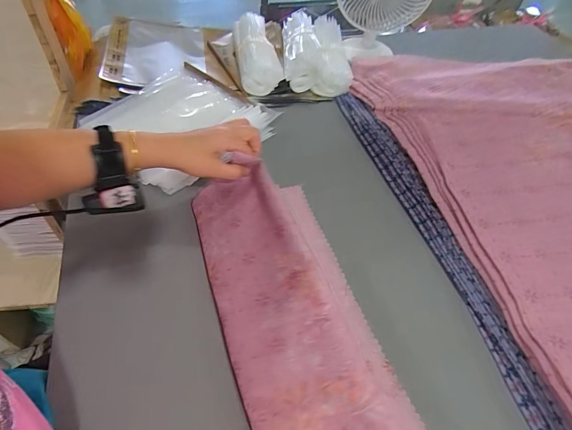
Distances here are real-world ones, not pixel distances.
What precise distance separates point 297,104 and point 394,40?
40.5 centimetres

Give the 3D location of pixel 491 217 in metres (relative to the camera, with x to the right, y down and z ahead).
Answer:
(0.284, 0.005, 0.524)

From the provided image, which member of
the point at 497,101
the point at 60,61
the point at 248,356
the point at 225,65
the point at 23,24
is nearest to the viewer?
the point at 248,356

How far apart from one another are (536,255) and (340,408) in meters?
0.35

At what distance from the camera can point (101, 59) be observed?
2.235ft

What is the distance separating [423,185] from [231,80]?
1.393ft

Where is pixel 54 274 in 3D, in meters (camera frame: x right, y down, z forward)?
(-0.575, 0.148, 0.804)

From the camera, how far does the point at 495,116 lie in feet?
2.20

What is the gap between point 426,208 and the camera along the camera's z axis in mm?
552

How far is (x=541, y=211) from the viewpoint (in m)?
0.54

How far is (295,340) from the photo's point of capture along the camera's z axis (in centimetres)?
35.8

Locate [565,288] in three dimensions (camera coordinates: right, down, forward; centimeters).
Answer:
(33.6, 9.1, 46.2)

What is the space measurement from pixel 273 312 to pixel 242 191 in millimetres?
175

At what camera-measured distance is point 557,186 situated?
0.58m

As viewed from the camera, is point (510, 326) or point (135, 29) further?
point (135, 29)

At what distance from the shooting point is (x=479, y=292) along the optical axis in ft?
1.56

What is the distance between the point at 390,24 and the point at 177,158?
1.906 feet

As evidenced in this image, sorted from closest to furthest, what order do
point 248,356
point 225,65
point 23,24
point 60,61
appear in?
1. point 248,356
2. point 23,24
3. point 60,61
4. point 225,65

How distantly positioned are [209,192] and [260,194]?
95mm

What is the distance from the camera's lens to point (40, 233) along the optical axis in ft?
2.53

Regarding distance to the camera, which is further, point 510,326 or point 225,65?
point 225,65

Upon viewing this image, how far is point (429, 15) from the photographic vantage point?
1.41 m

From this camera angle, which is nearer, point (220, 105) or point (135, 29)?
point (220, 105)
